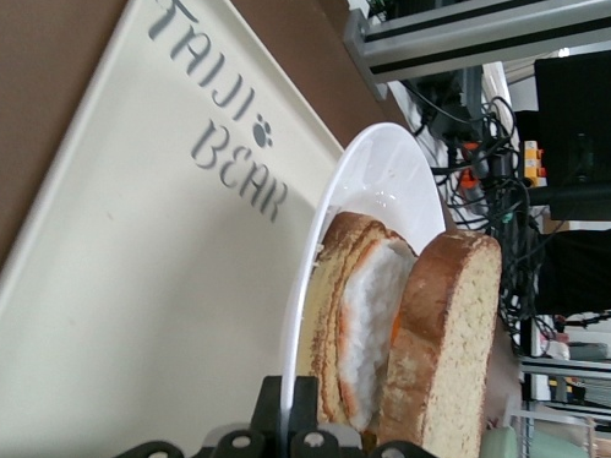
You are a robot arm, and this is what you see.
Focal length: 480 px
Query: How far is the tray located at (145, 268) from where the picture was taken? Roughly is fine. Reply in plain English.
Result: In camera coordinates, the tray located at (145, 268) has a depth of 21 cm.
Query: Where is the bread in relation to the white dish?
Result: The bread is in the white dish.
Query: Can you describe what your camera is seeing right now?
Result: I see my black gripper at a white dish holding bread-like pieces with a white filling, beside a cream tray with lettering on it, with tangled cables and equipment in the background.
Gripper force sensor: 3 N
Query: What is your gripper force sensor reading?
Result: 3 N
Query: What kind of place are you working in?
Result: A cluttered indoor workspace or lab
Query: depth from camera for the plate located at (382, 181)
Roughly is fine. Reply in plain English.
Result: The range from the camera to the plate located at (382, 181) is 23 cm.
